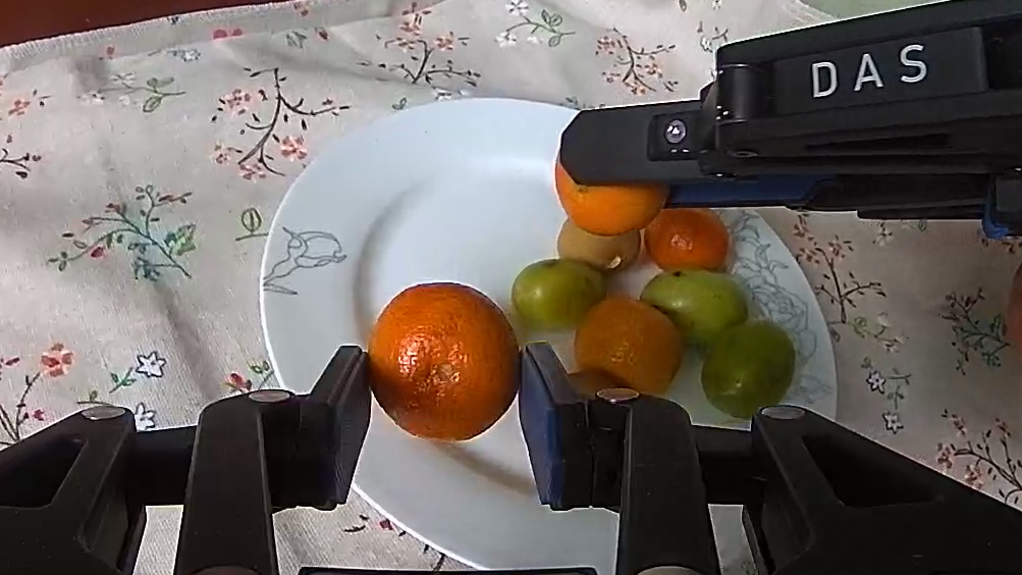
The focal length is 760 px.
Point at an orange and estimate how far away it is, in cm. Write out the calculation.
Pixel: (445, 370)
Endpoints: (443, 283), (443, 439)
Span in the image = 439 - 283 = 156 px
True span ≈ 3.1 cm
Depth = focal length · true span / span in the image = 760 · 3.1 / 156 = 15.1 cm
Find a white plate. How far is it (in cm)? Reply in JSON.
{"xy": [445, 191], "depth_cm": 28.5}
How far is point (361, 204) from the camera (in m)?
0.264
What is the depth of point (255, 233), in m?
0.257
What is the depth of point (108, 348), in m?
0.208
